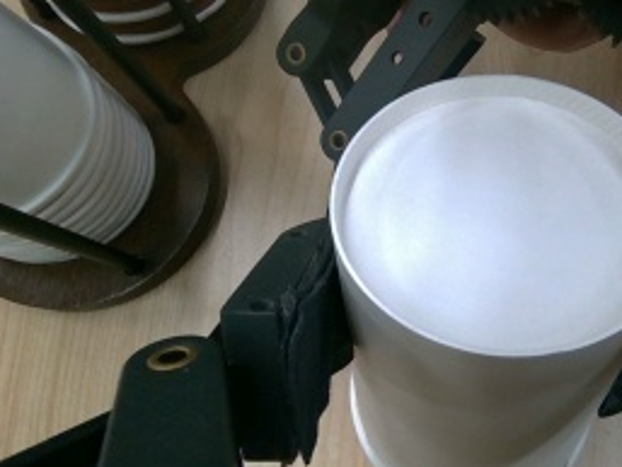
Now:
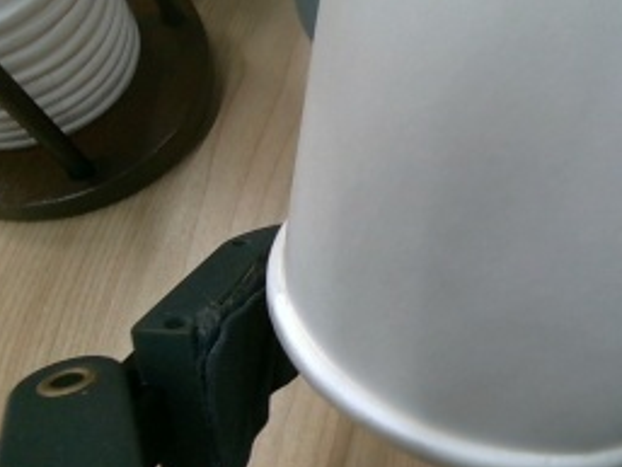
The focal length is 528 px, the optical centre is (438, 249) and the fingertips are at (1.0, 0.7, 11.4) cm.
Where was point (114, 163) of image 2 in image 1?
[158, 253]
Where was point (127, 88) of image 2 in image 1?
[150, 191]
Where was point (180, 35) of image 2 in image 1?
[183, 129]
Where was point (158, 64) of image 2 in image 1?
[170, 159]
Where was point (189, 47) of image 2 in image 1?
[194, 138]
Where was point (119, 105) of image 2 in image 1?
[148, 206]
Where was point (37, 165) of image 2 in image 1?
[99, 269]
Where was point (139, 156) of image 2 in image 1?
[173, 245]
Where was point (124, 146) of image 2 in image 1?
[162, 236]
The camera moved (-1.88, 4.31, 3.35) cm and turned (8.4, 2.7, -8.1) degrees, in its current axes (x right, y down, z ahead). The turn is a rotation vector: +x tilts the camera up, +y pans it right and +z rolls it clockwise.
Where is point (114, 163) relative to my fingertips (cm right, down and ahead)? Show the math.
Match in image 1: (158, 253)
Lens distortion: small
With the camera's turn undone = (158, 253) rotated by (-8.4, -2.7, 8.1) degrees = (120, 289)
Disparity in y = 289 - 163 = 126 px
Pixels from centre = 289 - 249 = 40 px
Depth = (focal length * move down - pixels from centre * move ahead) / disparity = (528 * 4.31 - 40 * 3.35) / 126 = (2275.68 - 134) / 126 = 2141.68 / 126 = 17.0 cm
Right of the camera = (x - centre x) * depth / focal length = (114 - 438) * 17.0 / 528 = -10.4 cm
Down from the camera = (y - centre y) * depth / focal length = (163 - 249) * 17.0 / 528 = -2.8 cm
Offset = (right, down, depth) - fingertips = (-10.4, -2.8, 17.0) - (1.0, 0.7, 11.4) = (-11.4, -3.5, 5.6) cm
If I closed now, would that point be between the fingertips? no
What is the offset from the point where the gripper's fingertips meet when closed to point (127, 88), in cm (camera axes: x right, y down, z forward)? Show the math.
Match in image 1: (150, 191)
Lens distortion: small
With the camera's turn undone = (150, 191) rotated by (-8.4, -2.7, 8.1) degrees = (126, 226)
Disparity in y = 226 - 88 = 138 px
Pixels from centre = 226 - 249 = -23 px
Depth = (focal length * move down - pixels from centre * move ahead) / disparity = (528 * 4.31 - (-23) * 3.35) / 138 = (2275.68 - (-77.05)) / 138 = 2352.73 / 138 = 17.0 cm
Right of the camera ≈ -10.1 cm
Down from the camera ≈ -5.3 cm
Offset = (right, down, depth) - fingertips = (-10.1, -5.3, 17.0) - (1.0, 0.7, 11.4) = (-11.1, -6.0, 5.6) cm
If I closed now, would that point be between the fingertips? no
